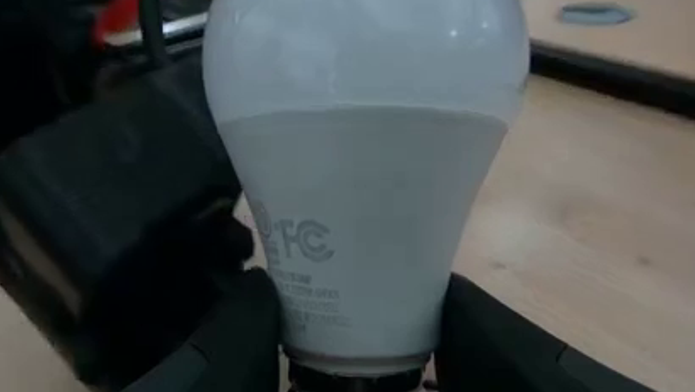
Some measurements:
Range to pixel column 102, row 167? (Unit: cm) No need to be exact. Digits only.
11

Find the distance between pixel column 251, row 289 and the camera. (Unit: cm) No need to be exact. Digits only.
9

Pixel column 590, row 185 or pixel column 229, row 347: which one is nearer the camera?
pixel column 229, row 347

